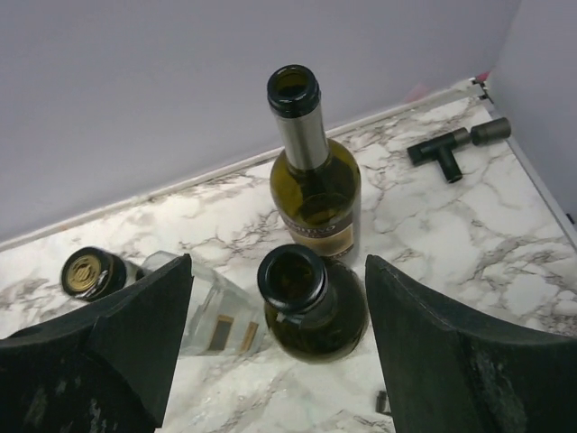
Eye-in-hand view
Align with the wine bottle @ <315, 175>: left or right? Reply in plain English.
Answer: With the gripper as reference, the wine bottle @ <315, 175> sits to the right.
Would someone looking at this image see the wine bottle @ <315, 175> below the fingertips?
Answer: No.
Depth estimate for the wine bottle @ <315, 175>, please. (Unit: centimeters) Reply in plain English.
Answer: The wine bottle @ <315, 175> sits 24.7 cm from the camera.
